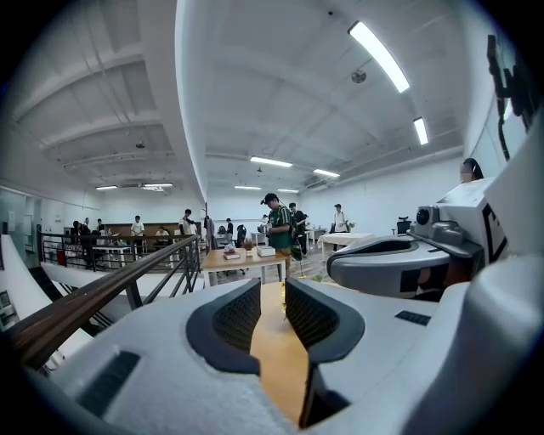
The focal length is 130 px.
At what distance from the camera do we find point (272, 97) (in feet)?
6.781

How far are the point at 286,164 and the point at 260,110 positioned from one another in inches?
63.17

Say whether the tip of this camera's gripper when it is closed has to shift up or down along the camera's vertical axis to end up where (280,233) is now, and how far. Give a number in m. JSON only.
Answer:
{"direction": "down", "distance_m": 0.207}

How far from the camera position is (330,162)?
503.2 centimetres

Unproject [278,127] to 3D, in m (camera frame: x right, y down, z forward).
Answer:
(0.139, -2.322, 2.996)

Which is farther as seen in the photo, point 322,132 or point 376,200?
point 376,200

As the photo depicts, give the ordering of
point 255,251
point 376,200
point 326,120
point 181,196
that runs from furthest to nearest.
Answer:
point 181,196, point 376,200, point 326,120, point 255,251

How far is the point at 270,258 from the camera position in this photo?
1520 millimetres

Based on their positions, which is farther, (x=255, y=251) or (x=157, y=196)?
(x=157, y=196)

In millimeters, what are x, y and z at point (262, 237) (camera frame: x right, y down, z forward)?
(-469, 942, 5476)

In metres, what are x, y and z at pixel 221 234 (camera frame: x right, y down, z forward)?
(-2.305, 0.821, 5.467)

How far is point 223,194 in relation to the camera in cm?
603.3

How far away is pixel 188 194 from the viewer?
5.426m

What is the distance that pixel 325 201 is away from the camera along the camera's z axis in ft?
21.160

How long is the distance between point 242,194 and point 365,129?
567.5cm

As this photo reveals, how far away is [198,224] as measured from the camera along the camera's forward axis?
17.746 feet

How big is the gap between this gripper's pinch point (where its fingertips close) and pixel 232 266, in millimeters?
1380

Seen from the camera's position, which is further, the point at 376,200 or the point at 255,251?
the point at 376,200

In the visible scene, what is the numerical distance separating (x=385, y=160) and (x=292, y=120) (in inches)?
150.85

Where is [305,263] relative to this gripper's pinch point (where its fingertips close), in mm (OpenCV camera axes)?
(919, 1324, 3369)

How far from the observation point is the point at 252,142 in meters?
3.513

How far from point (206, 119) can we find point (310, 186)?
18.338 ft

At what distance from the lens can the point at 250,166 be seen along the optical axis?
4.784 m

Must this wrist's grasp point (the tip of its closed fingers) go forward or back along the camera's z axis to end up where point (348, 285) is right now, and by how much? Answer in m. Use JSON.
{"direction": "back", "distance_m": 0.021}

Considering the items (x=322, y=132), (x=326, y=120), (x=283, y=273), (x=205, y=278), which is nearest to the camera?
(x=205, y=278)

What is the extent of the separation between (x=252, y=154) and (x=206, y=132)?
5.535 ft

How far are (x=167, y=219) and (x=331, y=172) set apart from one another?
23.640 feet
